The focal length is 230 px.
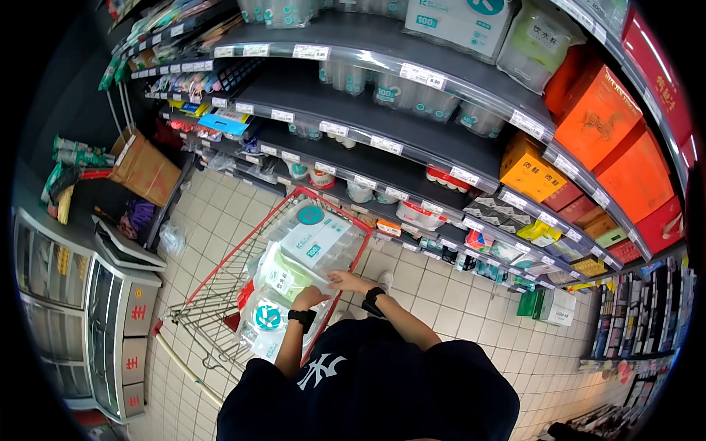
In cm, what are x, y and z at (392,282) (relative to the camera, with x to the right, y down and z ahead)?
(23.5, 44.4, 149.7)

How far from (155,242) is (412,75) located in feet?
7.848

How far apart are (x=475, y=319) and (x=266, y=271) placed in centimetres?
156.0

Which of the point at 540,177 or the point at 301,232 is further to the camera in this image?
the point at 301,232

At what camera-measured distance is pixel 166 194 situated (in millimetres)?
1457

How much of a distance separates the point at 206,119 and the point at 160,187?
96.1cm

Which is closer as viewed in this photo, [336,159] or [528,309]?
[336,159]

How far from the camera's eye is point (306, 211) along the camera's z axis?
2.839ft

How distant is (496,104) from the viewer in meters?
0.371

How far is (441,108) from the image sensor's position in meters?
0.621

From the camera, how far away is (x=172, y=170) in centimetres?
148.7

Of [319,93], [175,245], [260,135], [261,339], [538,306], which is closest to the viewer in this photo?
[261,339]

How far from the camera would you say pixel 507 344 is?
4.464 ft

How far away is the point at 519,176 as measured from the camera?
531 mm

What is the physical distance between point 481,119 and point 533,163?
0.782ft

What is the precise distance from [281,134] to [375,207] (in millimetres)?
625

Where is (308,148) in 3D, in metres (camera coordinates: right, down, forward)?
(-0.224, -0.314, 0.979)

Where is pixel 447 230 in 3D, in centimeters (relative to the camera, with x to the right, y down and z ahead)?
(46.9, 7.1, 112.4)

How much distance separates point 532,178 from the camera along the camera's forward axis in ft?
1.683

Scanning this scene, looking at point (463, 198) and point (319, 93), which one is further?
point (463, 198)

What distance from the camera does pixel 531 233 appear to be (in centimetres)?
76.3

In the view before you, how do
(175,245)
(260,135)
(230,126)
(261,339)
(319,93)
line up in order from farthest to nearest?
(175,245) > (260,135) > (230,126) > (319,93) > (261,339)

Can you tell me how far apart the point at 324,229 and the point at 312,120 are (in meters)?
0.386
